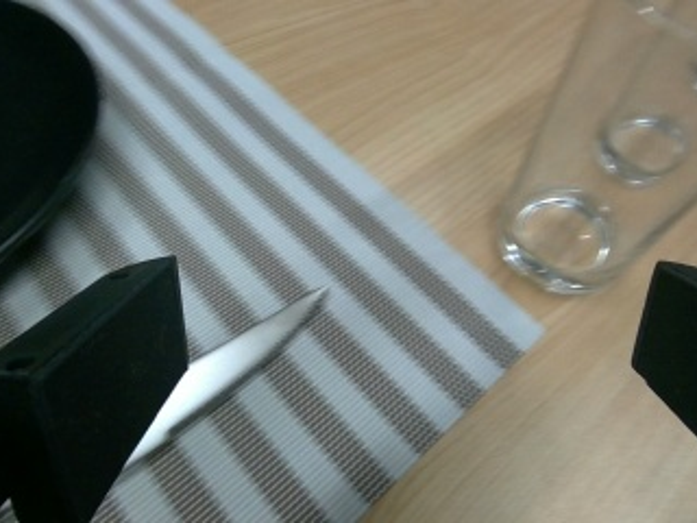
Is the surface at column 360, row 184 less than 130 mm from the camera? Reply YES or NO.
NO
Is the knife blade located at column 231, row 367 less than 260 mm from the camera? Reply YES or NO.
YES
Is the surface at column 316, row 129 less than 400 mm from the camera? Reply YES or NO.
YES
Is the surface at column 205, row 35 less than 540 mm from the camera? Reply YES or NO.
YES
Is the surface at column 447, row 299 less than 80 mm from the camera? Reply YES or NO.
NO
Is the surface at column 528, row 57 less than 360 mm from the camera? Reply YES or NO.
YES
